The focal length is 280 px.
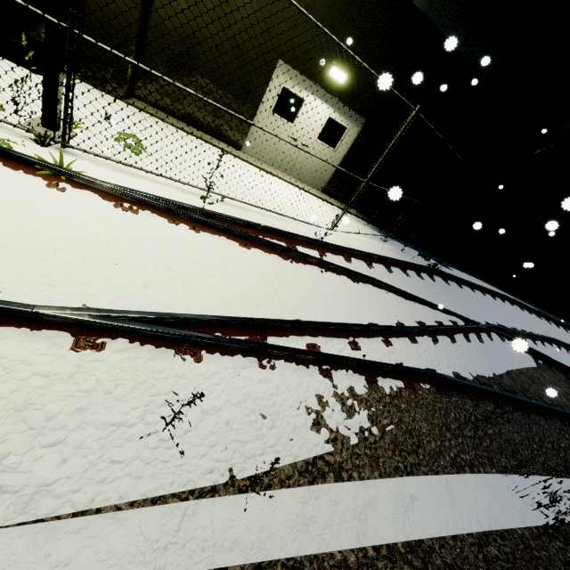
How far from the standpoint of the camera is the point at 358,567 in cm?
212

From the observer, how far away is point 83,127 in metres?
4.74

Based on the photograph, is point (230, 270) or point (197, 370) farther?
point (230, 270)

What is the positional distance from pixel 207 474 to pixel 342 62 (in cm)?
925

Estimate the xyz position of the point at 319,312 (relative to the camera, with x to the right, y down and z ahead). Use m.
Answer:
(0.49, 0.39, 4.05)

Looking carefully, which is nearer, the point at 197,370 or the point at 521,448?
the point at 197,370

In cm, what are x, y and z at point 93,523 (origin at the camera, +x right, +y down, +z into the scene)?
(-110, 137, 164)

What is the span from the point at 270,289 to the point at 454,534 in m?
3.19

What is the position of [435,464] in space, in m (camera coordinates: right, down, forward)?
(1.72, 2.06, 3.26)

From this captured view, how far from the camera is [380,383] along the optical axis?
11.9 feet

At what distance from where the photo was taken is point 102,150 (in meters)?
4.31

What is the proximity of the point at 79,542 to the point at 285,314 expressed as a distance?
101 inches

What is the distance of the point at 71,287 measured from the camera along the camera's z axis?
246cm

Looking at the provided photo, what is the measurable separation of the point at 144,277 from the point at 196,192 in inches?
114

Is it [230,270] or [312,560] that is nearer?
[312,560]

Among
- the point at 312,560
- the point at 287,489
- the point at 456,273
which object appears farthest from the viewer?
the point at 456,273

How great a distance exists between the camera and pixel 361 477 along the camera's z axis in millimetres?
2682

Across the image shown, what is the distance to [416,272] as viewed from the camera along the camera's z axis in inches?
303

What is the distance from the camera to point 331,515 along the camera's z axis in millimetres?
2328

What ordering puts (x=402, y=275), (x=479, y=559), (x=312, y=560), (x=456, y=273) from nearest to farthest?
(x=312, y=560)
(x=479, y=559)
(x=402, y=275)
(x=456, y=273)

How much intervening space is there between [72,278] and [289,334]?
219cm

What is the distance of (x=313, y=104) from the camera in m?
8.09

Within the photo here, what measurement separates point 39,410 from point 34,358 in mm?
356
